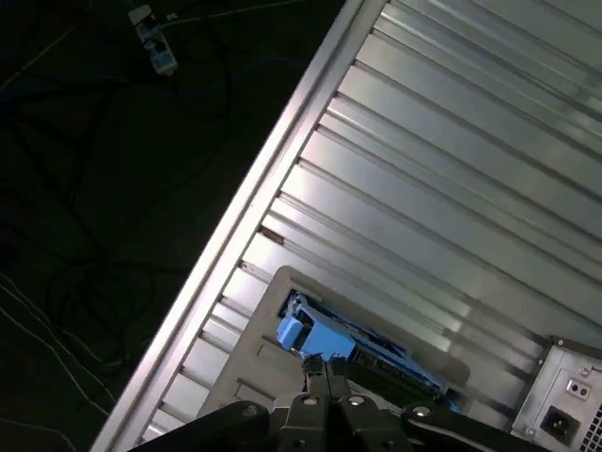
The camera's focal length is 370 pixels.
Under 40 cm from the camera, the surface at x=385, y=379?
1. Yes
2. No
1. Yes

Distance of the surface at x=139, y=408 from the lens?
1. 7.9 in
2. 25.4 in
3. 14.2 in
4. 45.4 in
3. 14.2 in

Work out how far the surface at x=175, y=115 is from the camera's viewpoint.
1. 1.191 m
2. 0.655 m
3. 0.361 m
1. 1.191 m

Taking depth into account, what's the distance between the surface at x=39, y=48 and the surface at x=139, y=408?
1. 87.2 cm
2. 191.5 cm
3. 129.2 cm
3. 129.2 cm

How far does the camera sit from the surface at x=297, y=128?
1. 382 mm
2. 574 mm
1. 382 mm

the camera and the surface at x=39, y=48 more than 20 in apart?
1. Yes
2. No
1. Yes

